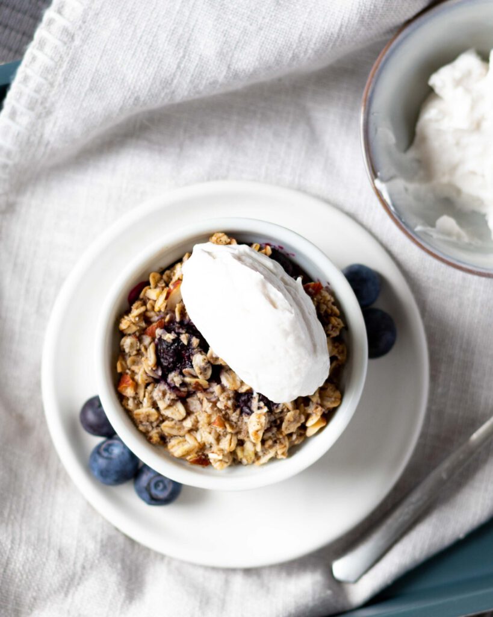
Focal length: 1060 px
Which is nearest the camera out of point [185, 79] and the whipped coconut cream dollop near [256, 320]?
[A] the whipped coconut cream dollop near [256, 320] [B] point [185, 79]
A

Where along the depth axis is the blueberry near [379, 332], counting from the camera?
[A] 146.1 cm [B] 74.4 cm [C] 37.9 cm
C

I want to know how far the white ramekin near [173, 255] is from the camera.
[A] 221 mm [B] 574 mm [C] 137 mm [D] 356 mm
D

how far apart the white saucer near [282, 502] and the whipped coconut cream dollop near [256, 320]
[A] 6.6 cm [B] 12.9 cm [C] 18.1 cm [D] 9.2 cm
D

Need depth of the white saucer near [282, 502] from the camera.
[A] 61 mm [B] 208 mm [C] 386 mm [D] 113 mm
C

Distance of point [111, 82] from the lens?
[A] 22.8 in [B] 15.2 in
B

